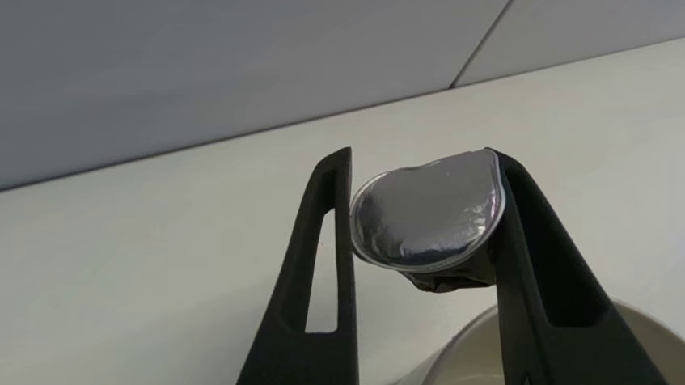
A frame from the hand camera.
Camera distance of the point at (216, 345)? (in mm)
Around 167 mm
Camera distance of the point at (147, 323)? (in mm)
Around 165 mm
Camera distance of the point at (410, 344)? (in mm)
Around 184 mm
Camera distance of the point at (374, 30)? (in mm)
Around 188 mm
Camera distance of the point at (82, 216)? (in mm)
Around 177 mm
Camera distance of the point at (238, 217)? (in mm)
Around 193 mm
